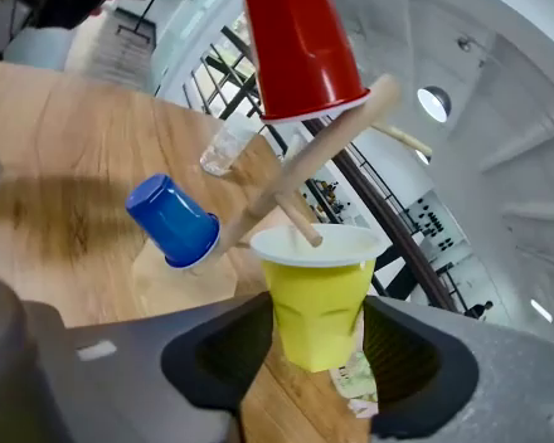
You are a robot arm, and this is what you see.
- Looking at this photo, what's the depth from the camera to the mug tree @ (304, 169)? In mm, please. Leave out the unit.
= 137
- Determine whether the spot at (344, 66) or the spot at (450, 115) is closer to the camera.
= spot at (344, 66)
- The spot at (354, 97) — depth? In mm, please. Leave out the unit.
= 79
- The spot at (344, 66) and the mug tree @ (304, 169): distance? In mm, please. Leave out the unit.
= 76
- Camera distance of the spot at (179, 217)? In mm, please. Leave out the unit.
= 169
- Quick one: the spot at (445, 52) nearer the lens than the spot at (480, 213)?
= Yep.
